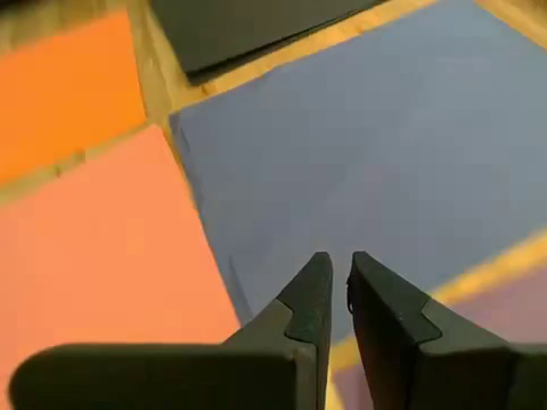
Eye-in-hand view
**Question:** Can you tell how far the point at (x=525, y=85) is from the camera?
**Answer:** 27.6 centimetres or so.

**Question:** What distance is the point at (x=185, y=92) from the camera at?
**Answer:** Depth: 36.2 centimetres.

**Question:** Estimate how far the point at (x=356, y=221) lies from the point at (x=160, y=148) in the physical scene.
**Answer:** approx 18.2 centimetres

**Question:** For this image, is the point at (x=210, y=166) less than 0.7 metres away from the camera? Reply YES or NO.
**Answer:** YES

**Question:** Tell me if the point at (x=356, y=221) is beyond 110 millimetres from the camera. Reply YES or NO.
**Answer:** YES

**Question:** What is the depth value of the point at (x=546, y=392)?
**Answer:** It's roughly 3.3 centimetres from the lens.

